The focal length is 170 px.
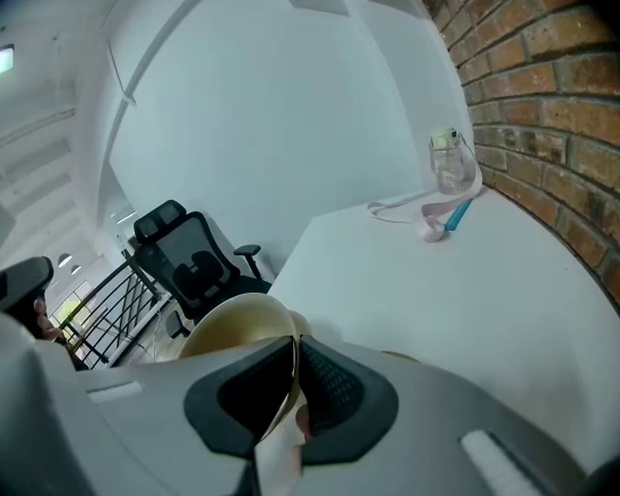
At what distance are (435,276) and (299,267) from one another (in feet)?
0.93

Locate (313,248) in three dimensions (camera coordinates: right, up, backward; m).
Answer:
(0.011, 0.000, -0.462)

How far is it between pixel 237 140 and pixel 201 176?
37.0 centimetres

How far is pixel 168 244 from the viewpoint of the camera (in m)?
0.87

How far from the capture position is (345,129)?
585 mm

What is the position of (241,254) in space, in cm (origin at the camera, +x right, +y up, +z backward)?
(-40.2, -3.9, -95.5)

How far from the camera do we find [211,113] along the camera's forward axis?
0.67 metres

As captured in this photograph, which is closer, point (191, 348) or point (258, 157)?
point (191, 348)

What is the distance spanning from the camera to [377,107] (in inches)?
19.92

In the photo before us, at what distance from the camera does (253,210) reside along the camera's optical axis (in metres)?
0.95

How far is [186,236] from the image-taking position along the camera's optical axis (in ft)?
3.13

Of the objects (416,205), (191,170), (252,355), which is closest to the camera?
(252,355)

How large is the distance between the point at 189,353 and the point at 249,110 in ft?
2.98

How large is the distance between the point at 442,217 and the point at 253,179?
82.9cm

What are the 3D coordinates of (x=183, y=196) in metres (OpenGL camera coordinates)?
(-0.920, 0.391, -1.043)

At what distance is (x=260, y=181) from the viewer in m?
0.83

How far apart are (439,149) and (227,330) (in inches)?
23.47

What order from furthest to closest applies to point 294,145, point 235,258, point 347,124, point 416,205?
point 235,258 > point 294,145 > point 347,124 > point 416,205

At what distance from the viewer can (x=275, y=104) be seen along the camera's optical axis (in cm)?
59.8

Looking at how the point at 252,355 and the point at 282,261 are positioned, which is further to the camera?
the point at 282,261

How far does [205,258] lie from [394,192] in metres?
1.15

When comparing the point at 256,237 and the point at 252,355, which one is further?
the point at 256,237

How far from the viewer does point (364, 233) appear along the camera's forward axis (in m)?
0.43
